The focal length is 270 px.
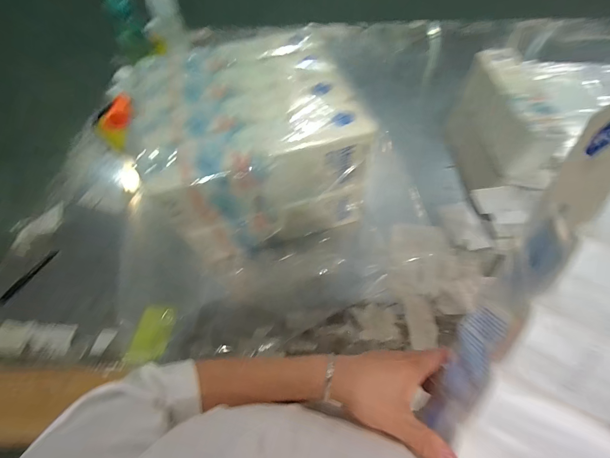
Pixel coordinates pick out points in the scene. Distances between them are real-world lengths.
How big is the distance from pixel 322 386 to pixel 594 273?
0.240 metres

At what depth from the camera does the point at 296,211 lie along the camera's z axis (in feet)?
1.875

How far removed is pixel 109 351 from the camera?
1.749 feet

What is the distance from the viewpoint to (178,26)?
101.1cm

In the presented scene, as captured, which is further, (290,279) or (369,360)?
(290,279)

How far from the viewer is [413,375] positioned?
267 mm

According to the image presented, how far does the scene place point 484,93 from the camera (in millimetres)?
756

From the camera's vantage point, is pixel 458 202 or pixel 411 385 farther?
pixel 458 202

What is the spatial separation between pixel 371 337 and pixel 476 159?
0.615m

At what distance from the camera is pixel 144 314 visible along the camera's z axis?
21.75 inches

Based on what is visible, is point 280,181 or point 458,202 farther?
point 458,202

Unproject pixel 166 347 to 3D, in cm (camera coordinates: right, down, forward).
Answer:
(-27.0, 23.2, 53.5)

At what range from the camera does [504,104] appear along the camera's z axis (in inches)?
27.61

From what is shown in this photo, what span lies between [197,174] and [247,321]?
11.94 inches

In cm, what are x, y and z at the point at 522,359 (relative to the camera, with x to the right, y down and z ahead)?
(17.2, 10.3, 21.6)

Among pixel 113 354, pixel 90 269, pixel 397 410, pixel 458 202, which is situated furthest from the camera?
pixel 458 202

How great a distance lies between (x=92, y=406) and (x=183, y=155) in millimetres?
329

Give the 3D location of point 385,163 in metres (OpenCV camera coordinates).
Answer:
(0.191, -0.155, 0.653)

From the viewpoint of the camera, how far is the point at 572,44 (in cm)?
110.1

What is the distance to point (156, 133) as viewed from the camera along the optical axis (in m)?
0.468

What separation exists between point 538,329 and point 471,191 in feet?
1.955

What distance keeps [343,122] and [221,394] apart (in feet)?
1.374

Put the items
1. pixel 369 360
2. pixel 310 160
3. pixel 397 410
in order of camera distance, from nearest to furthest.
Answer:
pixel 397 410 < pixel 369 360 < pixel 310 160
